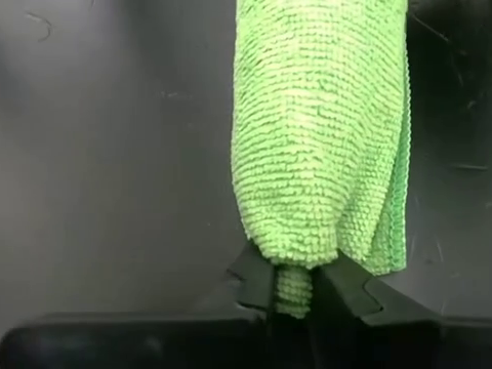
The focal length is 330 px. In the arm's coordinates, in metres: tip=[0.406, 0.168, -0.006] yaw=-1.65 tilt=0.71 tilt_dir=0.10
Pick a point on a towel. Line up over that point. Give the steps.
Towel: at (326, 133)
Where the gripper would land: (293, 242)
Gap right in the picture: about 0.011 m
Gap up in the picture: about 0.024 m
Picture right, in the arm's axes = (cos(yaw), sin(yaw)) = (cos(-1.65), sin(-1.65)) = (-0.079, -0.997)
Picture up, in the arm's axes = (-sin(yaw), cos(yaw)) = (0.997, -0.079)
Move = gap right * picture right + gap up * picture up = 0.011 * (-0.079, -0.997) + 0.024 * (0.997, -0.079) = (0.023, -0.013) m
Goal = tip + move = (0.406, 0.168) + (0.023, -0.013) = (0.429, 0.155) m
Distance to move = sqrt(0.023^2 + (-0.013)^2) = 0.026 m
Lined up already (within 0.02 m)? 0.026 >= 0.02, so no
